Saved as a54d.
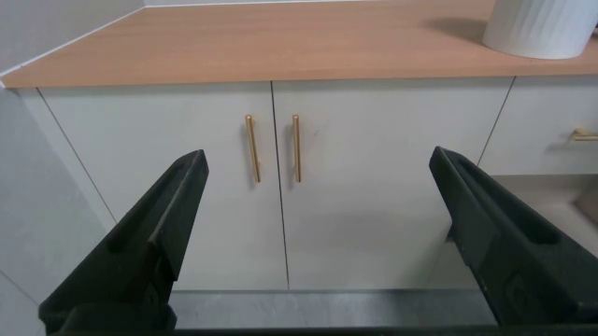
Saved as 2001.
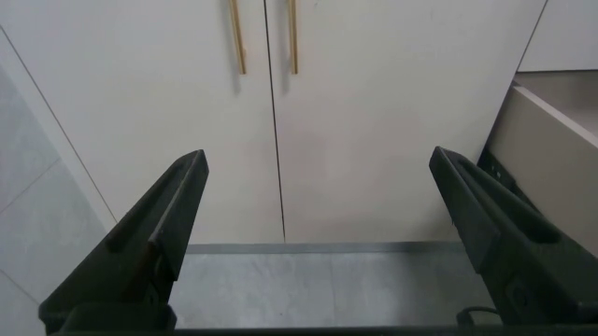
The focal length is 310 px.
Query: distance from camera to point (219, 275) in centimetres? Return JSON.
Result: {"result_cm": 84.8}
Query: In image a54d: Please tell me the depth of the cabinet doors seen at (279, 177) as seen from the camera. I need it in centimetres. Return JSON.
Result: {"result_cm": 62.6}
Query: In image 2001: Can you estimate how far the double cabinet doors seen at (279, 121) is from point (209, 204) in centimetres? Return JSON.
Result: {"result_cm": 27.4}
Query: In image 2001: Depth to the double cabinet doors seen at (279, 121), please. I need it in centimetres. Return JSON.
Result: {"result_cm": 55.2}
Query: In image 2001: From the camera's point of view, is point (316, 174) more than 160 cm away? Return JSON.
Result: {"result": false}
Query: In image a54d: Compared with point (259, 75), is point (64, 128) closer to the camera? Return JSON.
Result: {"result": false}
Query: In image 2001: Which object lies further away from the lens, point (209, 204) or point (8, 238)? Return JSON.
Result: {"result": "point (209, 204)"}
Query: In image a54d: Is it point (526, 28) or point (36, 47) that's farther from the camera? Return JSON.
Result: {"result": "point (36, 47)"}
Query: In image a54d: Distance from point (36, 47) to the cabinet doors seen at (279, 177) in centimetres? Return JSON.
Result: {"result_cm": 52.4}
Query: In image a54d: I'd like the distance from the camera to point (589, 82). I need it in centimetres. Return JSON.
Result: {"result_cm": 49.2}
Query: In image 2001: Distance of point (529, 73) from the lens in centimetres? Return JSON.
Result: {"result_cm": 50.5}
